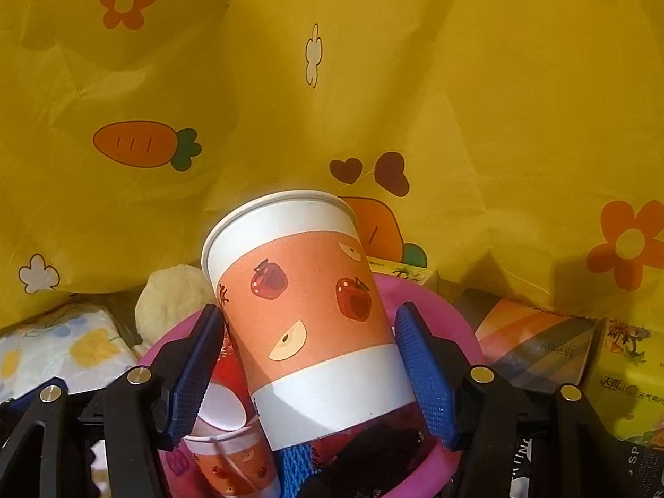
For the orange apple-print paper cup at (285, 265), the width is 51 millimetres.
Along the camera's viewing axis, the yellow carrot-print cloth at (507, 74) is 198 millimetres out.
